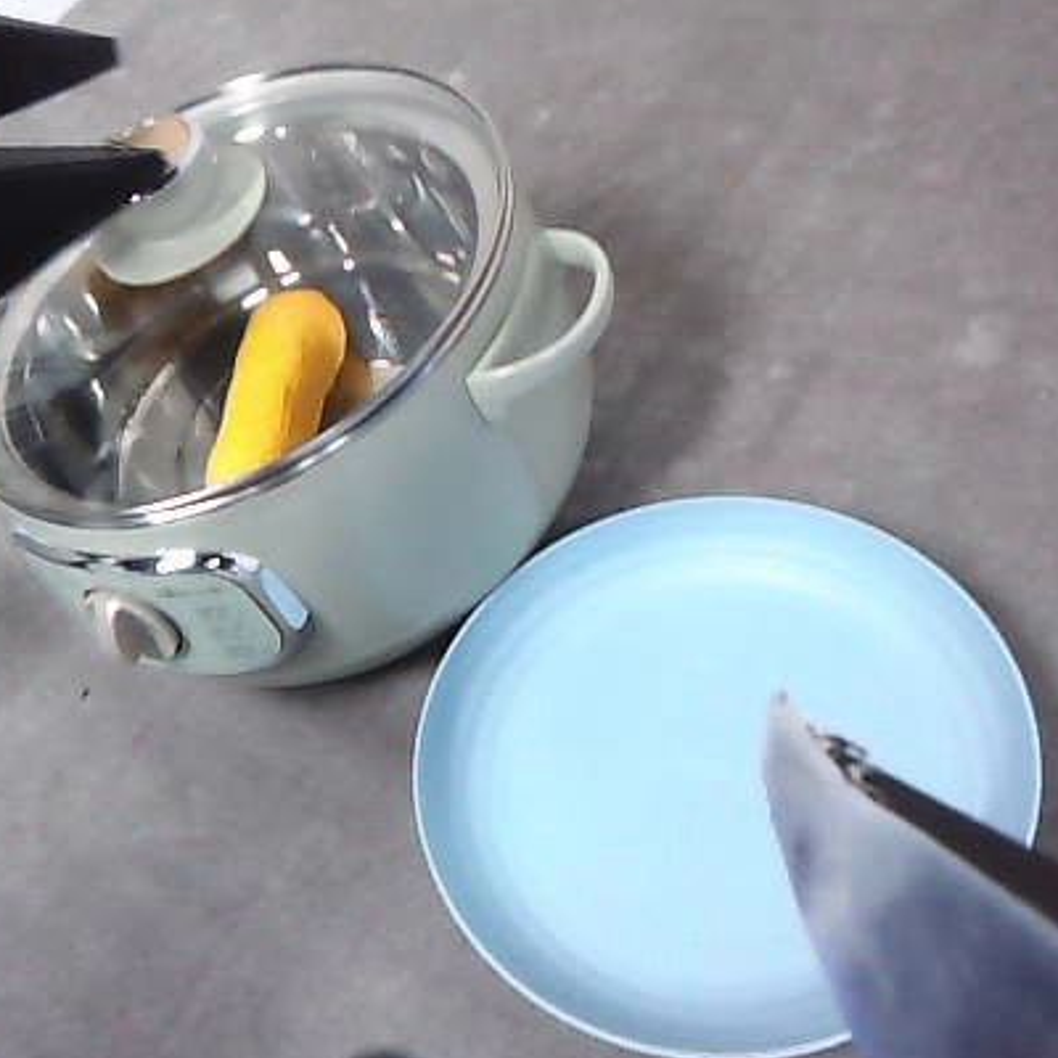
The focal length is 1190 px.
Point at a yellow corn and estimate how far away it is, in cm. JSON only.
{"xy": [271, 379], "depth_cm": 49.2}
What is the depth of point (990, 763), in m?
0.376
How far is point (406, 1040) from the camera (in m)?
0.402
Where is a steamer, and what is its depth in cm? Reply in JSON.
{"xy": [371, 556], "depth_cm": 42.0}
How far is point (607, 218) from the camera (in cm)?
59.8
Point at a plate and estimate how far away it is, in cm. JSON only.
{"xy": [728, 768], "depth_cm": 40.9}
